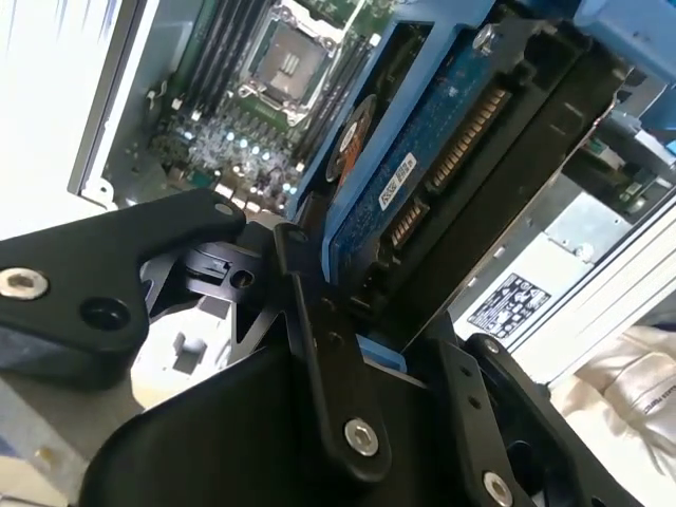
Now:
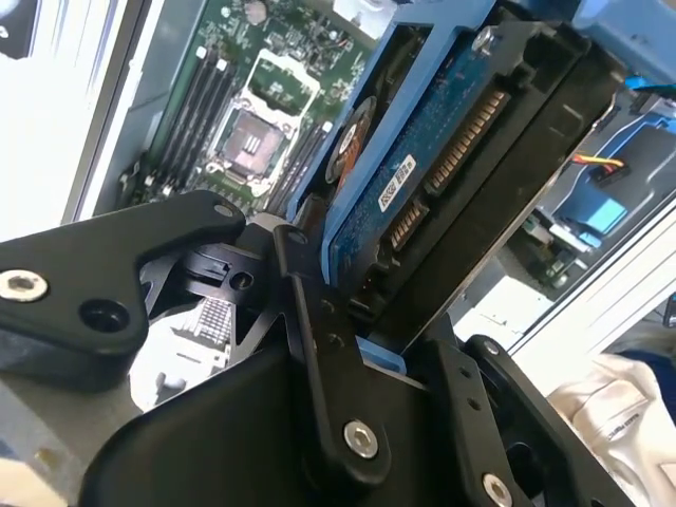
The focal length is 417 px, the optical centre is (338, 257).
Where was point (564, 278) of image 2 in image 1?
[641, 202]
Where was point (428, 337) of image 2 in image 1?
on the gripper
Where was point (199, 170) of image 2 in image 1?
[230, 94]
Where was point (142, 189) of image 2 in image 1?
[167, 117]
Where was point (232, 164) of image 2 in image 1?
[267, 87]
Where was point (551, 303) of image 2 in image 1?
[629, 227]
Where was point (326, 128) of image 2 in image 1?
[374, 41]
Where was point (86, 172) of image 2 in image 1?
[118, 54]
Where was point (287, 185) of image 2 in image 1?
[326, 113]
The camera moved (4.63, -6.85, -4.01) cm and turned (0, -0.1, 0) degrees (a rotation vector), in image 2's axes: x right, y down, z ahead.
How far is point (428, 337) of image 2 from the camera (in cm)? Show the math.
In image 1: it moves with the camera, so can't triangulate
Depth ≈ 10.7 cm
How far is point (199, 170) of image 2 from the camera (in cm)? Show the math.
In image 1: (230, 94)
Lens distortion: small
With the camera's turn undone = (230, 94) rotated by (0, 0.1, 0) degrees = (231, 94)
Disparity in y = 94 − 170 = -76 px
Pixels from centre = 94 − 257 = -163 px
Depth = (focal length × move down − pixels from centre × move ahead) / disparity = (417 × (-6.85) − (-163) × (-4.01)) / (-76) = (-2856.45 − 653.63) / (-76) = -3510.08 / (-76) = 46.2 cm
